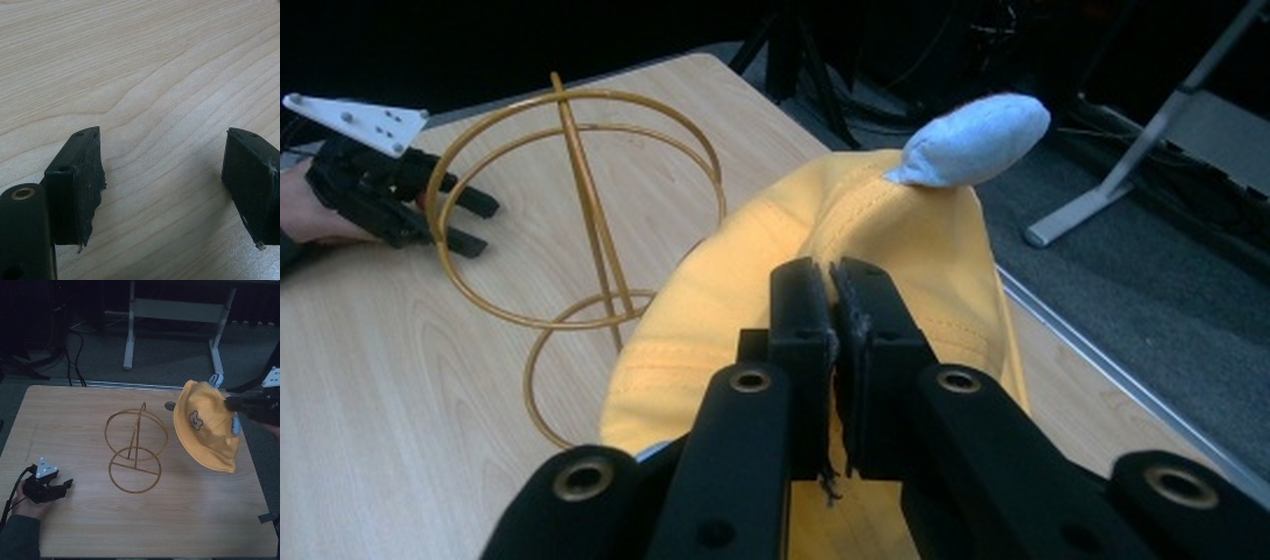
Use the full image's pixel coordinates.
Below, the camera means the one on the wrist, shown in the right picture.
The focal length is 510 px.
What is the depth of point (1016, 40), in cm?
168.8
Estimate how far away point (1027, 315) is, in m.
0.503
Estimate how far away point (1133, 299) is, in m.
1.332
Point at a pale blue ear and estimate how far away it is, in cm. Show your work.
Pixel: (974, 141)
Edge pixels: (892, 181), (1046, 109)
Span in pixels = sqrt((1046 - 892)^2 + (181 - 109)^2) = 170 px
Physical span ≈ 3.7 cm
Depth = focal length * physical span / span in pixels = 510 * 3.7 / 170 = 11.1 cm
